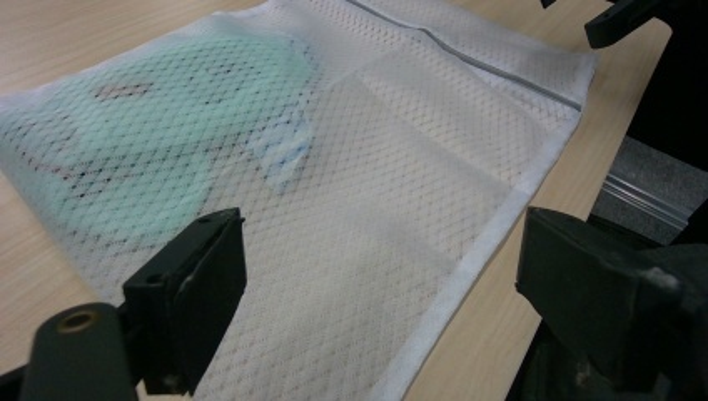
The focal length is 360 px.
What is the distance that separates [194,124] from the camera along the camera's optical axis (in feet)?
0.718

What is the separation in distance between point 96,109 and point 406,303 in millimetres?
208

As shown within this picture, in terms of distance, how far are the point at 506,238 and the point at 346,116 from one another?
132 mm

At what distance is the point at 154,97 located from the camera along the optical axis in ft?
0.721

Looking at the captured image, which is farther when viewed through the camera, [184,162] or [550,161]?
[550,161]

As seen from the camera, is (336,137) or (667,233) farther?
(667,233)

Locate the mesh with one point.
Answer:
[376, 167]

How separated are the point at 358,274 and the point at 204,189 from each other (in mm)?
99

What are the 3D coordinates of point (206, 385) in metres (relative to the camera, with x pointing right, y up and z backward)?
(-0.061, -0.076, -0.149)

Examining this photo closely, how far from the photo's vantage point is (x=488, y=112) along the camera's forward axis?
0.279 m

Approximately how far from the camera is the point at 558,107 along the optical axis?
29.4 cm

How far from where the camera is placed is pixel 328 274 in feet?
0.606

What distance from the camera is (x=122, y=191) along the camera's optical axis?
7.61 inches

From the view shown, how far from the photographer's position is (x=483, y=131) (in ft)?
0.872

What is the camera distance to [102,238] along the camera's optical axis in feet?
0.589

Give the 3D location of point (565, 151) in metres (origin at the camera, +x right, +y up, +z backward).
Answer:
(0.155, 0.036, -0.266)

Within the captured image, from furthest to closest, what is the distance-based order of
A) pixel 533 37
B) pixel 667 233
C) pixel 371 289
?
pixel 667 233
pixel 533 37
pixel 371 289

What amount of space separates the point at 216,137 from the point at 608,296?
0.211 meters
